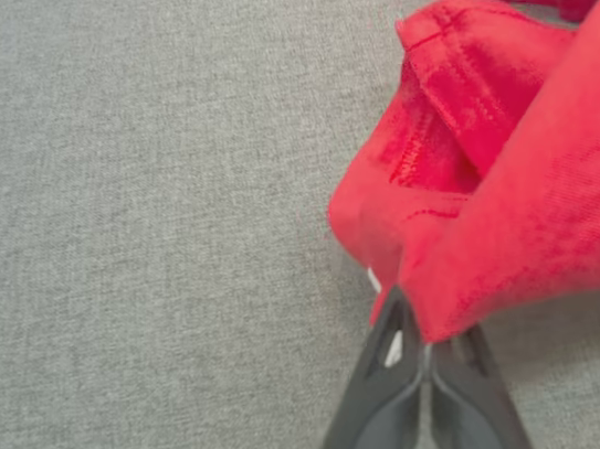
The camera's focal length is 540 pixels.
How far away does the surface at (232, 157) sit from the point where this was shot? 0.194 m
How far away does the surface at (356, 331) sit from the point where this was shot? 0.154 m
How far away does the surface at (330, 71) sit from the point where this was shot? 0.210 m
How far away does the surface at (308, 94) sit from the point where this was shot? 0.205 m
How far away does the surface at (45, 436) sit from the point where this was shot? 0.154 m
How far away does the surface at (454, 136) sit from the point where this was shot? 0.148 m
